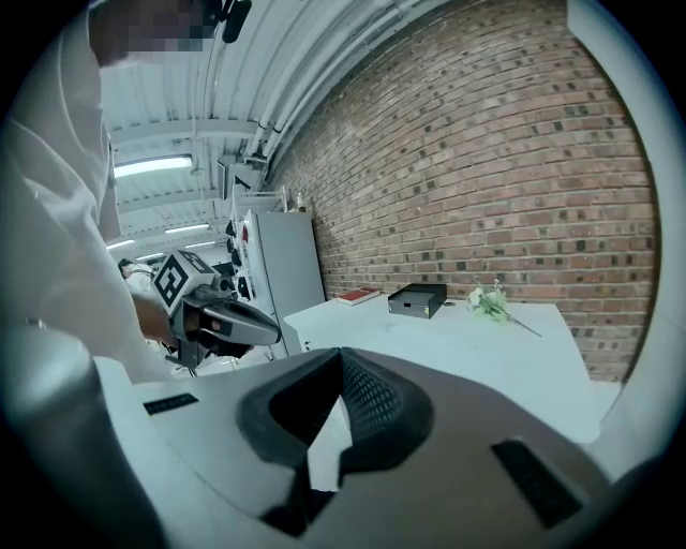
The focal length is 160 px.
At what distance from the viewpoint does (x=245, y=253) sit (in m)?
1.471

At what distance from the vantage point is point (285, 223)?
4.322 ft

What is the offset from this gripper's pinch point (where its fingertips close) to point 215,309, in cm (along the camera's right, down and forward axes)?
(-15.4, -0.6, 6.4)

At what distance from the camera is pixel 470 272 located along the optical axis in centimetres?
64.0

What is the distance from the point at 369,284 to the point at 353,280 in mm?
172

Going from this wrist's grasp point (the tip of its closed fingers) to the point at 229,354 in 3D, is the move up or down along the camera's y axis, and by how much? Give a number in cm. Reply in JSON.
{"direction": "down", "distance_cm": 7.1}

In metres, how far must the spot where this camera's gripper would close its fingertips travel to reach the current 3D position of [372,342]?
0.473

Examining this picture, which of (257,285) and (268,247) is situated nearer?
(268,247)

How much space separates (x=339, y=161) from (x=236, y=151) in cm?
207.5

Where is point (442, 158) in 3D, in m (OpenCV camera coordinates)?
(0.469, -0.543, 0.607)

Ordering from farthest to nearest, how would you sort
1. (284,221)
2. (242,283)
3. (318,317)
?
(242,283), (284,221), (318,317)

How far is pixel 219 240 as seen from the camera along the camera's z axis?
374.6 centimetres

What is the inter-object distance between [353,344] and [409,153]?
96.2 centimetres

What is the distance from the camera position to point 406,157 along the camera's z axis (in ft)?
2.427

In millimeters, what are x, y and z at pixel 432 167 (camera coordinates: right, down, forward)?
(437, -513, 658)

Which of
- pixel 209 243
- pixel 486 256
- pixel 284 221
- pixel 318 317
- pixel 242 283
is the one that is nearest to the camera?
pixel 486 256

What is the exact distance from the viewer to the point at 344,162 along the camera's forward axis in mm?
1088

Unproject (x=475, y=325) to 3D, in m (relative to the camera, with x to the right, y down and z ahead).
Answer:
(0.459, 0.187, 0.458)

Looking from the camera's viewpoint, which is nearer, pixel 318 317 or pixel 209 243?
pixel 318 317

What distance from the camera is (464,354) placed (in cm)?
35.0

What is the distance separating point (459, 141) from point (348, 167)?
0.753 metres

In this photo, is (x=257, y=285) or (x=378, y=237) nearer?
(x=378, y=237)

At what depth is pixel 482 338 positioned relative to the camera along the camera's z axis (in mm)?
381

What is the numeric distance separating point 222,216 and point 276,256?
373.4cm

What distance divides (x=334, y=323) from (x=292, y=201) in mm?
1697

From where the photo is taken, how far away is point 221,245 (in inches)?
149.62

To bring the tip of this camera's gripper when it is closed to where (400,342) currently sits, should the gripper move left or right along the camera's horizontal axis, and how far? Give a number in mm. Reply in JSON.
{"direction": "right", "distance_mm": 192}
